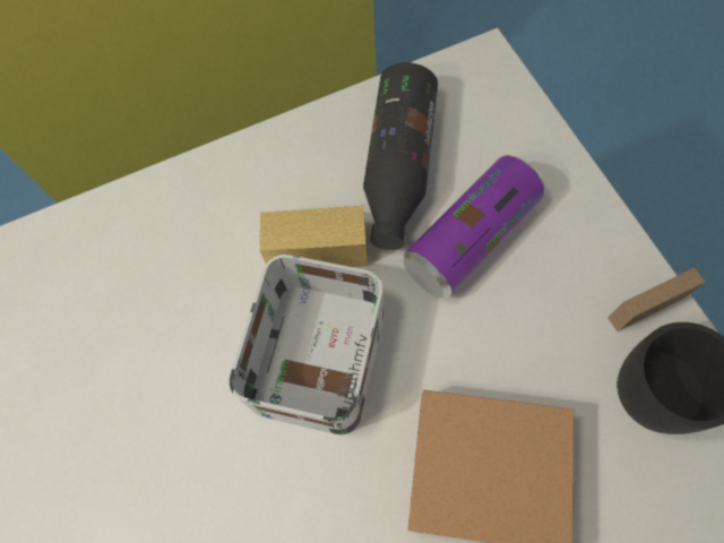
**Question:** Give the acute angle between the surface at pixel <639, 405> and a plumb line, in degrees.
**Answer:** 2

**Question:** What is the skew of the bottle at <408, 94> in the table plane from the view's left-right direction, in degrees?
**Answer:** 82

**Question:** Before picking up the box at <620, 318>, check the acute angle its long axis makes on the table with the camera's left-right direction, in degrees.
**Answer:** 25

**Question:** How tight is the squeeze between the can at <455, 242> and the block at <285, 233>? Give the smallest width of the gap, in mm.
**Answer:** 31

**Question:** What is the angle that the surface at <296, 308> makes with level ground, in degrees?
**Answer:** 0

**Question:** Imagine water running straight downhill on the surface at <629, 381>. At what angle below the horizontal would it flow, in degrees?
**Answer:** 88

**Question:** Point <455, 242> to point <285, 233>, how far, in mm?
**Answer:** 141

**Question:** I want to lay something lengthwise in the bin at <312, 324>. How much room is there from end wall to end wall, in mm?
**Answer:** 113

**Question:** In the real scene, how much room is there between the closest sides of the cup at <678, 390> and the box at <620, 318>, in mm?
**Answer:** 17

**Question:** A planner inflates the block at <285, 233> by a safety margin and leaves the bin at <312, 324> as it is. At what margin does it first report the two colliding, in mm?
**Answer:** 14

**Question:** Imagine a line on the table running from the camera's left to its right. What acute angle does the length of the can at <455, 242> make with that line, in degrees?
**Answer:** 46

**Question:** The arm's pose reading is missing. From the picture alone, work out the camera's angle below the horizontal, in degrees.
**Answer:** 67

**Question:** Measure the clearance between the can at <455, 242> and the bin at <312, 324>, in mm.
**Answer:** 36

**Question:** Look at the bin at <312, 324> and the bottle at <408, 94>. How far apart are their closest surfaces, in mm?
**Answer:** 43

